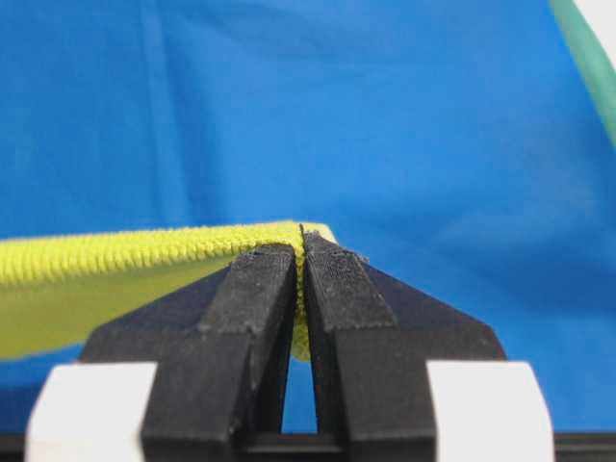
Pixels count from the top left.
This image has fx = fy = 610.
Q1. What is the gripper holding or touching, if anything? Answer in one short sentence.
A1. The gripper's fingers appear to be pinching the end of a long yellow item.

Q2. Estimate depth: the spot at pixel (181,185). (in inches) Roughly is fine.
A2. 13 inches

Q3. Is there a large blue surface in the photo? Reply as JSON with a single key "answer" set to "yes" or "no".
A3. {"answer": "yes"}

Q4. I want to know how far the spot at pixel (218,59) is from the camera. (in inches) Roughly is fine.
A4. 14 inches

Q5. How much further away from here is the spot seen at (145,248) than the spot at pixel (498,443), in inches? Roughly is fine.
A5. 3 inches

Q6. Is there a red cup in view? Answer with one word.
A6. No

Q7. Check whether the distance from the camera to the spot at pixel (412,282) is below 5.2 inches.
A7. No

